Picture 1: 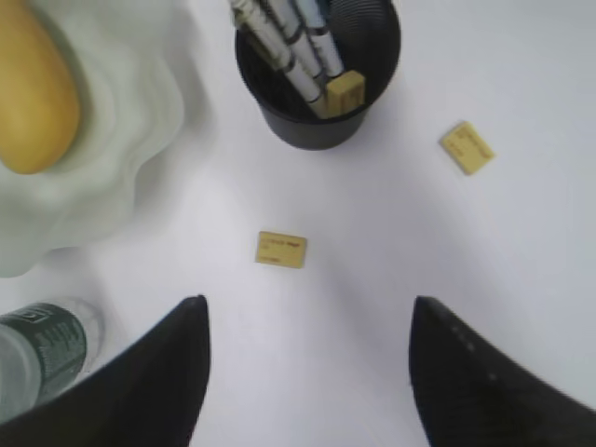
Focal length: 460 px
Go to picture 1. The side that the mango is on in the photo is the left.
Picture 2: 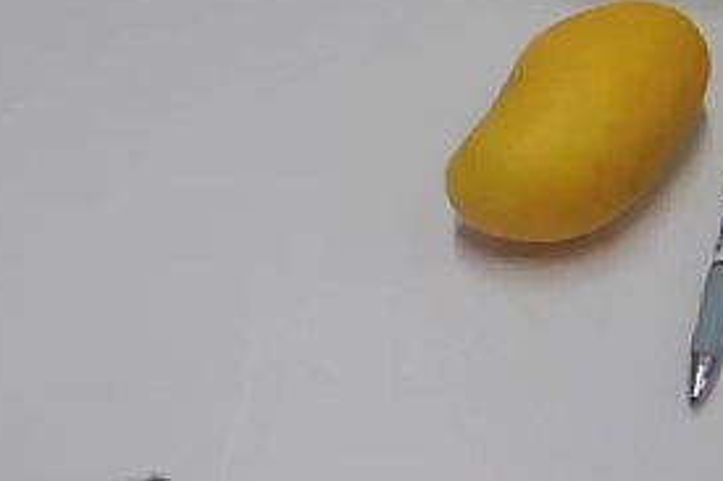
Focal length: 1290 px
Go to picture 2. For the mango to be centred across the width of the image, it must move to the left.
